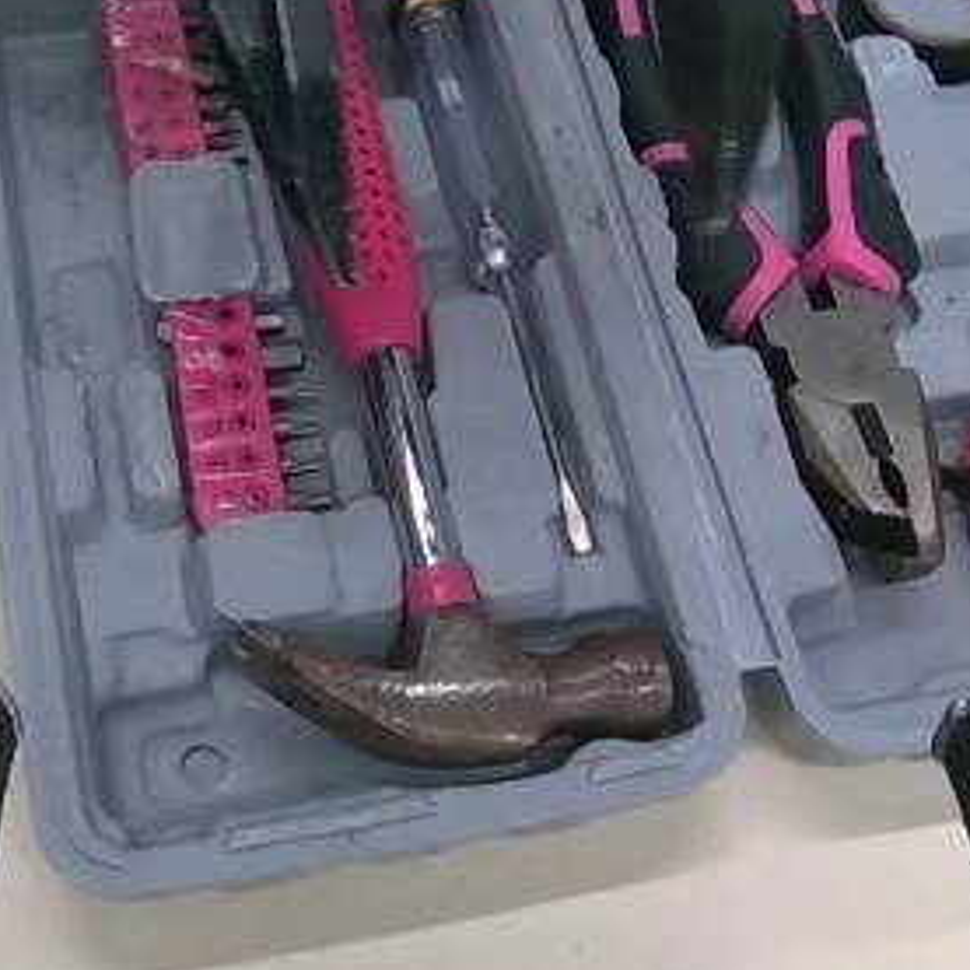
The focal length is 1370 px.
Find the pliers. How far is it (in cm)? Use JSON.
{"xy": [814, 309], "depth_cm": 27.2}
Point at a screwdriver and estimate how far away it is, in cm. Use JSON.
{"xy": [432, 29], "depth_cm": 29.5}
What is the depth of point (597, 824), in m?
0.245
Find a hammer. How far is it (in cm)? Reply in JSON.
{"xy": [470, 698], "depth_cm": 23.6}
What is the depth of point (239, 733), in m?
0.241
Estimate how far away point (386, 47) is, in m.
0.296
